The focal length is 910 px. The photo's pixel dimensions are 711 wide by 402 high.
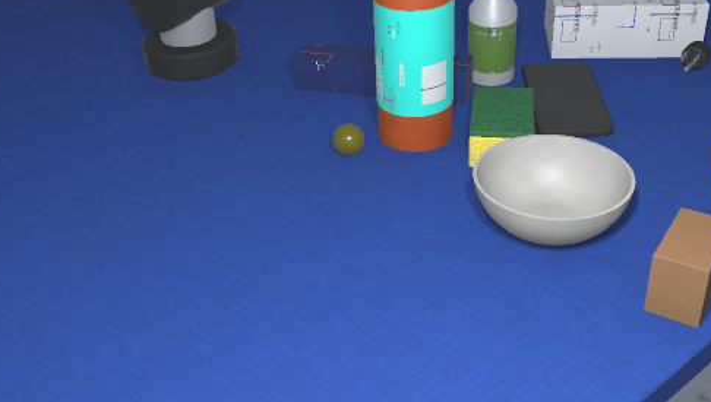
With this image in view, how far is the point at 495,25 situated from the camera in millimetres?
970

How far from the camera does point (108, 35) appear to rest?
1.181m

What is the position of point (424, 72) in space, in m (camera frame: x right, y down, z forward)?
(0.065, -0.122, 0.857)

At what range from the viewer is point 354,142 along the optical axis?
0.887m

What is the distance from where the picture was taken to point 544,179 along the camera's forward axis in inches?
32.65

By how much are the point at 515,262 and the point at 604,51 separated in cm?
39.5

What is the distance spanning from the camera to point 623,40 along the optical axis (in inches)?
40.86

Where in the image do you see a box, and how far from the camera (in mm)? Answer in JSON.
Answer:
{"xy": [623, 15], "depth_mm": 1021}

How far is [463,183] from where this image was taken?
0.857 meters

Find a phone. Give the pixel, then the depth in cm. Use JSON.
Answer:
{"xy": [566, 100], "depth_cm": 96.1}

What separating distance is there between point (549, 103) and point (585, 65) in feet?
0.325

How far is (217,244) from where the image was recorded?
794mm

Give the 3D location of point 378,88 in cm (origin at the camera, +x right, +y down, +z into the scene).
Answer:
(2.2, -11.2, 89.6)

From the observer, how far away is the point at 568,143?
820mm
